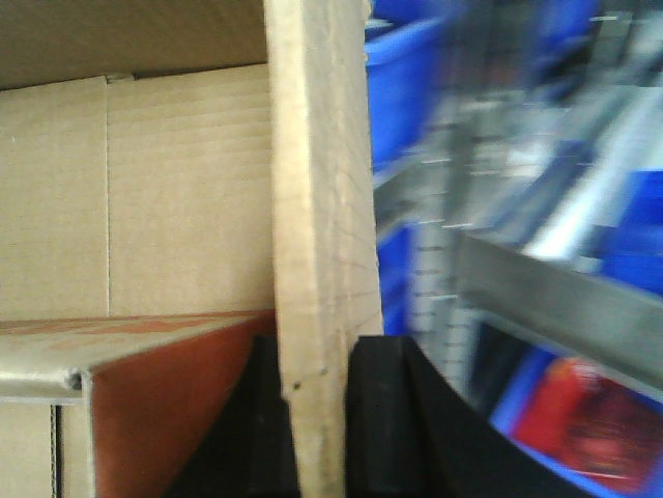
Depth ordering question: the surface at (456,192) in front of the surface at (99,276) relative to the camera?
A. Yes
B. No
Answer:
B.
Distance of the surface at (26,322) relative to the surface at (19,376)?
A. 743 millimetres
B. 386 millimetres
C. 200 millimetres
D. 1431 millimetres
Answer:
C.
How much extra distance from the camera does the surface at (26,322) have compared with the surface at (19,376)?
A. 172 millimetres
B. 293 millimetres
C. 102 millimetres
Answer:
A.
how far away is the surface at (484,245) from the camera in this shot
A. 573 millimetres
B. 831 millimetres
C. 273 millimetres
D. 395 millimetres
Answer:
A.
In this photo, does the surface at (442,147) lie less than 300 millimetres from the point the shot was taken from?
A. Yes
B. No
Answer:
B.
